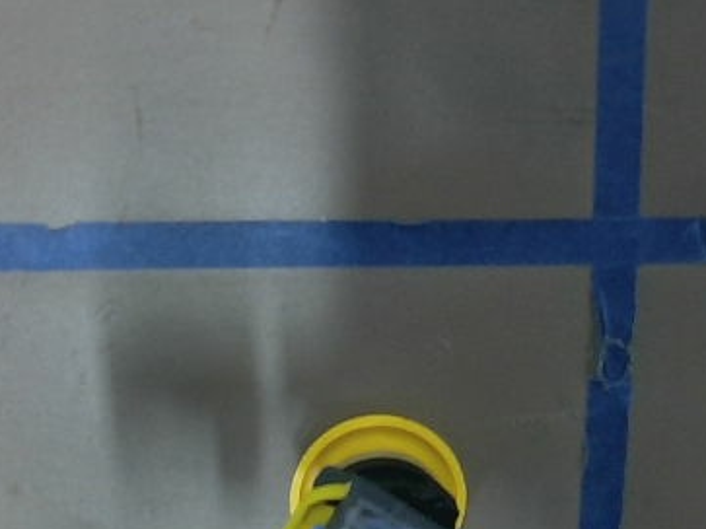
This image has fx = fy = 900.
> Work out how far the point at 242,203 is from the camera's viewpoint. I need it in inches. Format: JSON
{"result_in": 7.4}
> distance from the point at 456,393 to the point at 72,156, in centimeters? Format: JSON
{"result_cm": 9.4}
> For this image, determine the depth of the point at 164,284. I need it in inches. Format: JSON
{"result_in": 7.5}
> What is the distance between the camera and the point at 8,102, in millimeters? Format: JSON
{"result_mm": 183}
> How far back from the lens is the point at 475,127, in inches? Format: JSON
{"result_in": 7.3}
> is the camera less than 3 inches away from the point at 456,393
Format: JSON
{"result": false}
